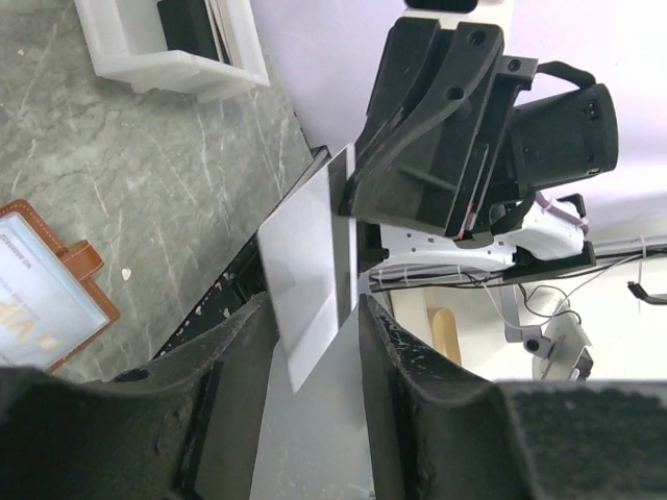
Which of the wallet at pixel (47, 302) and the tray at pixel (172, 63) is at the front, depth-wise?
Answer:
The wallet
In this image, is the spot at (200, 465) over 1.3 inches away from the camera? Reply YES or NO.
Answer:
YES
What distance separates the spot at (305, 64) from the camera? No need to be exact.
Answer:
Roughly 27 inches
